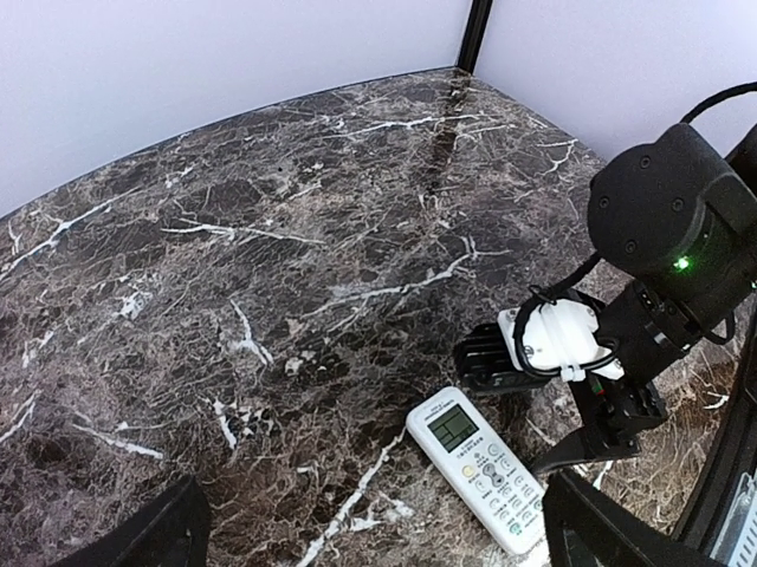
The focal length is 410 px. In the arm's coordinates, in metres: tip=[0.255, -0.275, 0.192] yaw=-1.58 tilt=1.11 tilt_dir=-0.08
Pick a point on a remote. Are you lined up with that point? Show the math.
Remote: pixel (474, 460)
Spot straight below the gripper: (337, 539)
Error right in the image ≈ 0.092 m
Error up in the image ≈ 0.051 m
Image right, in the arm's axes = (cos(yaw), sin(yaw)) = (cos(-1.58), sin(-1.58)) = (-0.009, -1.000)
Image up, in the arm's axes = (-sin(yaw), cos(yaw)) = (1.000, -0.009)
Move = error right × image right + error up × image up = 0.092 × (-0.009, -1.000) + 0.051 × (1.000, -0.009) = (0.050, -0.092) m
New position = tip + move = (0.255, -0.275) + (0.050, -0.092) = (0.305, -0.367) m
Distance to move = √(0.050² + (-0.092)²) = 0.105 m
Lined up (within 0.02 m)? 0.105 ≥ 0.02, so no
